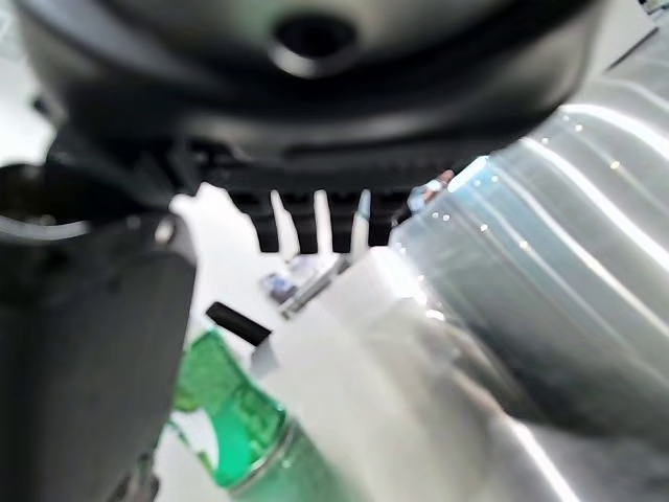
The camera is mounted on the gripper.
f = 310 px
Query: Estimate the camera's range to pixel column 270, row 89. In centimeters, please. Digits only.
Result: 4.9
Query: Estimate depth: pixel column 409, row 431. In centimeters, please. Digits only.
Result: 17.8
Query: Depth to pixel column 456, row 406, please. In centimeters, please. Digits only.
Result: 18.3
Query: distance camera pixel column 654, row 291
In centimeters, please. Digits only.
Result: 16.0
